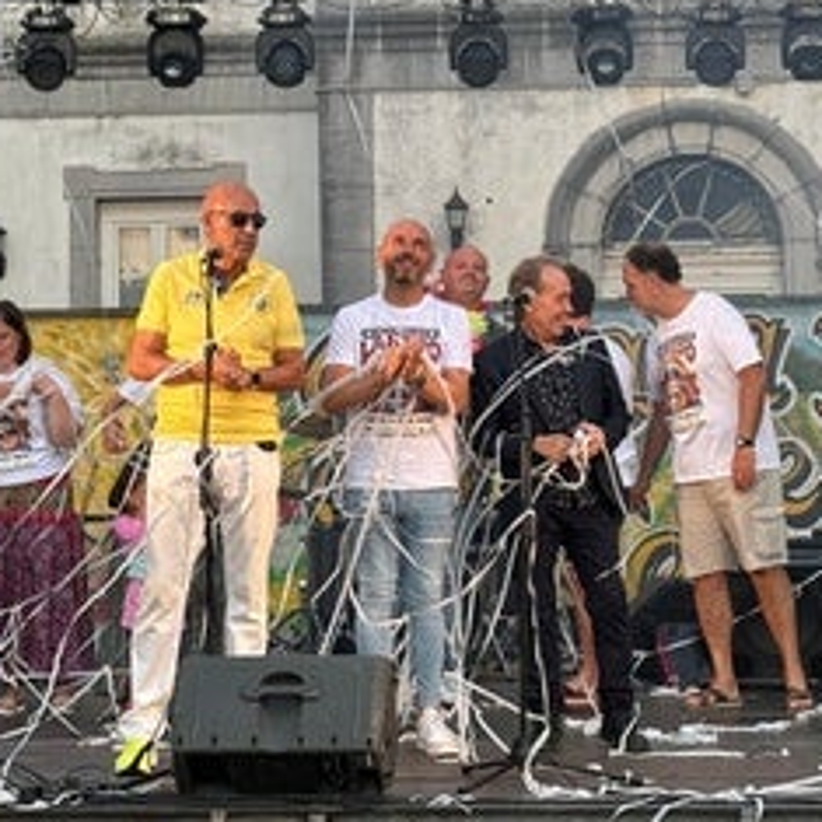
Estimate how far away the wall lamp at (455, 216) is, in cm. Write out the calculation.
Endpoints: (455, 189), (455, 249)
Real size ≈ 36.7 cm
Apparent size = 249 - 189 = 60 px
Focal length ≈ 2600 px
Depth = focal length · real size / apparent size = 2600 · 36.7 / 60 = 1590.3 cm
